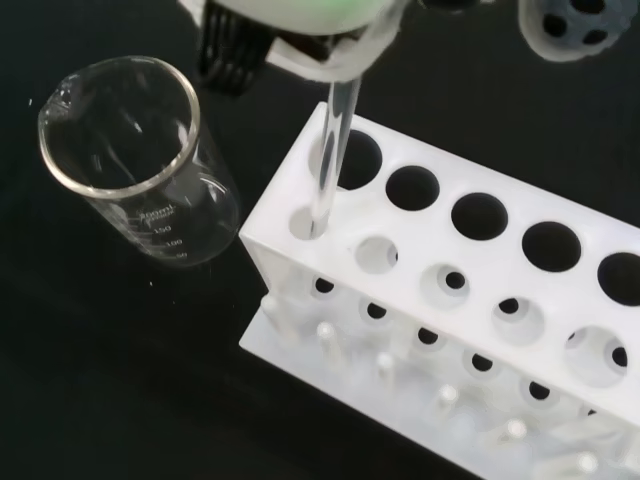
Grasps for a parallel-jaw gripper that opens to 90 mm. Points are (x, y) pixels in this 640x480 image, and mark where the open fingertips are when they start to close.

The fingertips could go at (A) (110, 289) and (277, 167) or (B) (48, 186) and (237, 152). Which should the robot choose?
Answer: B

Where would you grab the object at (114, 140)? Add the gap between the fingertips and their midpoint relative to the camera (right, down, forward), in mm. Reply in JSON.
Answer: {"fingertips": [[57, 210], [224, 103]], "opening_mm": 89, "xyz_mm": [-82, -39, 281]}

